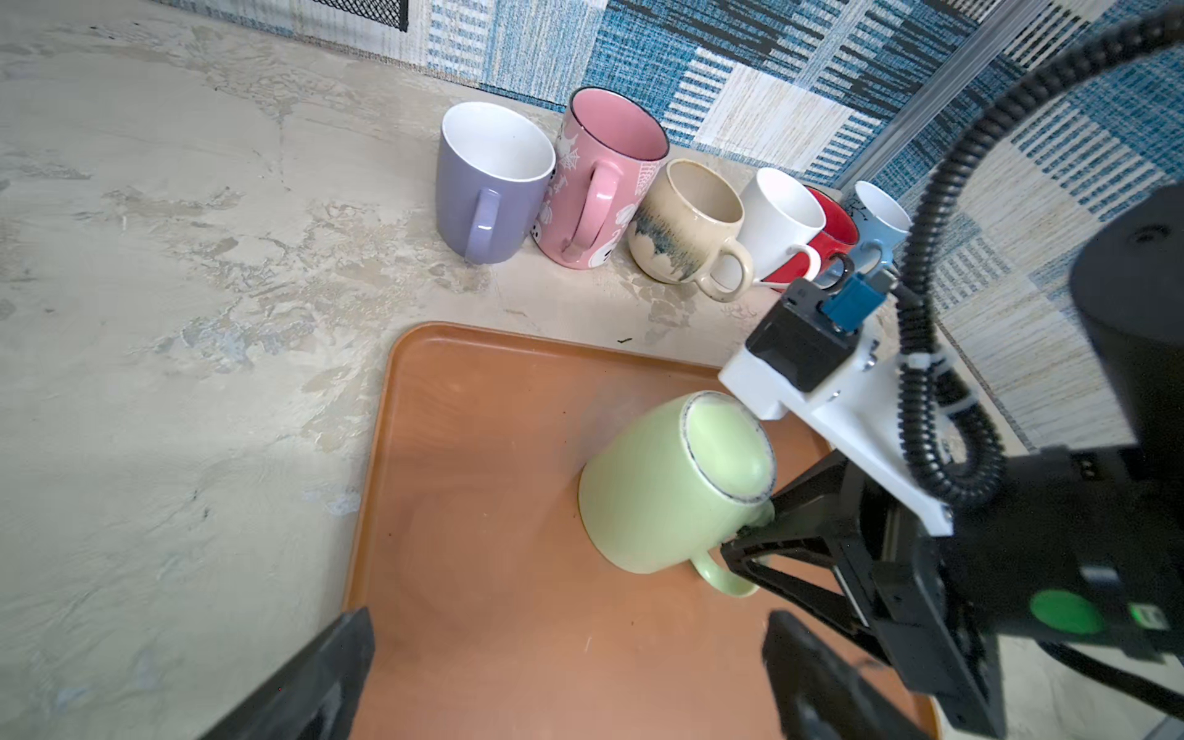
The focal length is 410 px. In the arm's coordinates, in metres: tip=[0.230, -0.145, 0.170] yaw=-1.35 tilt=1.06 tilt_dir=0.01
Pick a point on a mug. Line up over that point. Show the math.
Mug: pixel (666, 487)
Spot straight below the gripper: (459, 619)
Gap right in the picture ≈ 0.082 m
Gap up in the picture ≈ 0.051 m
Picture right, in the arm's axes = (cos(yaw), sin(yaw)) = (cos(-1.35), sin(-1.35)) = (0.219, -0.976)
Picture up, in the arm's axes = (-sin(yaw), cos(yaw)) = (0.976, 0.219)
Move = gap right × picture right + gap up × picture up = 0.082 × (0.219, -0.976) + 0.051 × (0.976, 0.219) = (0.068, -0.069) m
Target = tip + move = (0.230, -0.145) + (0.068, -0.069) = (0.298, -0.214) m
Length of the move = √(0.068² + (-0.069)²) = 0.097 m
Already lined up (within 0.02 m)? 0.097 ≥ 0.02, so no
